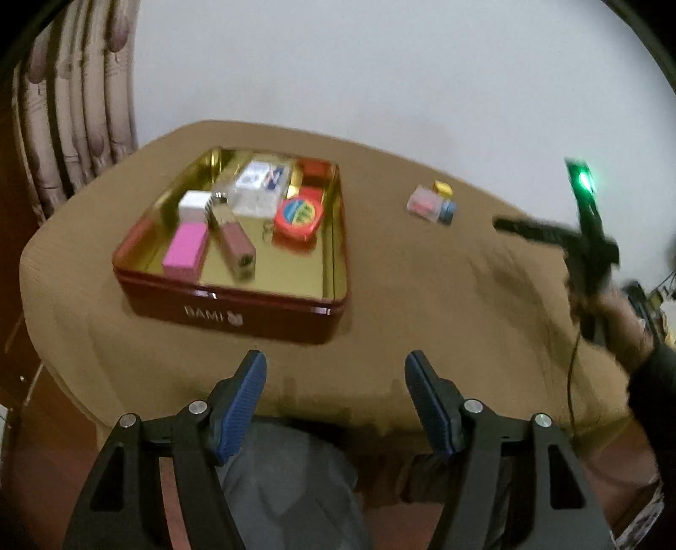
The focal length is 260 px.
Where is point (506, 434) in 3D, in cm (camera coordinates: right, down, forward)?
(5.4, 4.8, 6.1)

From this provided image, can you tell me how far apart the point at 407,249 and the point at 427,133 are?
1.333 feet

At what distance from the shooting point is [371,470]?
15.3 centimetres

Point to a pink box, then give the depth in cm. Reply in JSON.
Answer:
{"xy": [185, 250], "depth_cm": 20.5}

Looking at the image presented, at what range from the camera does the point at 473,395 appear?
8.25 inches

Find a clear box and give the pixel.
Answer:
(260, 186)

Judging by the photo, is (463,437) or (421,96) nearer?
(463,437)

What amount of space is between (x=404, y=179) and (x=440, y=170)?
0.615 feet

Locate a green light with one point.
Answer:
[586, 182]

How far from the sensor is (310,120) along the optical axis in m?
0.559

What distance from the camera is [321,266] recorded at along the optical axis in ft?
0.897

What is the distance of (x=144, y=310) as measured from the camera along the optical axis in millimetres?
173

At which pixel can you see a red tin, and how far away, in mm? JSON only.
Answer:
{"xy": [237, 303], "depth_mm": 165}

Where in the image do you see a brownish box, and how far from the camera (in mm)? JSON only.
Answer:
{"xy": [237, 245], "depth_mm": 219}

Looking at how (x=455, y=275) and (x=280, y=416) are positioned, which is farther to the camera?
(x=455, y=275)

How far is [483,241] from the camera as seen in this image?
0.411m

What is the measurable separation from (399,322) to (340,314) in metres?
0.086

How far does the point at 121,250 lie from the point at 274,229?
173 millimetres

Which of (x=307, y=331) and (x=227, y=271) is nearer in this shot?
(x=307, y=331)

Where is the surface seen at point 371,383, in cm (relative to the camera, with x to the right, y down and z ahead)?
(2.6, 7.9, 20.1)

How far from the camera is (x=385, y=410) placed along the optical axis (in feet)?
0.616

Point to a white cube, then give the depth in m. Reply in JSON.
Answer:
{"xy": [194, 204], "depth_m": 0.223}

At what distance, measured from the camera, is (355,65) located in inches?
17.36
